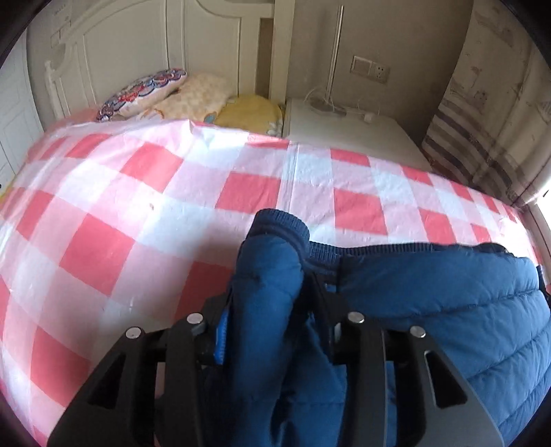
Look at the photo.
Estimate depth: point (357, 315).
(A) 16 centimetres
(B) 34 centimetres
(C) 8 centimetres
(D) 4 centimetres
Answer: C
Between point (245, 366) and point (156, 183), what's closest to the camera?
(A) point (245, 366)
(B) point (156, 183)
Answer: A
If I'm looking through this camera, how far away is point (255, 263)?
(A) 6 centimetres
(B) 11 centimetres
Answer: B
